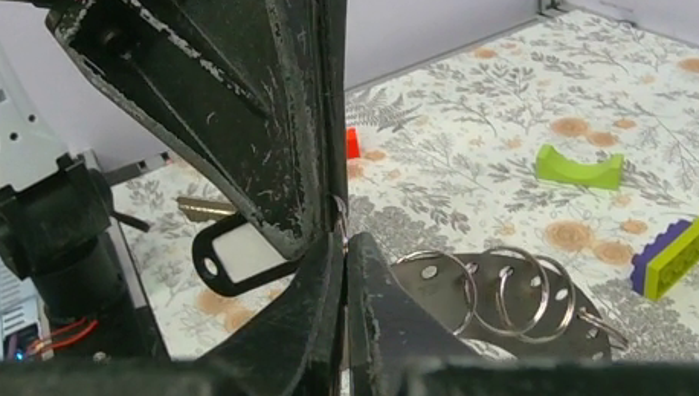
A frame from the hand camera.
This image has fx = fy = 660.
1. Distance to pixel (x=580, y=236) exceeds distance to pixel (x=315, y=178) by how much in inches?
By about 15.8 inches.
2. What's the depth to pixel (x=362, y=161) in inches?
About 28.2 inches from the camera.
3. distance camera pixel (x=261, y=80)
Report lengths in inches.
It's about 6.2 inches away.
4. Along the viewing direction, how far away is pixel (x=127, y=317) in inches?
22.2 inches.
5. How far apart are pixel (x=127, y=317) and pixel (x=315, y=178) in real space, point to point in inches?
approx 17.8 inches
6. Which of the two, pixel (x=672, y=156) or pixel (x=266, y=42), is further from the camera?
Pixel (x=672, y=156), by depth.
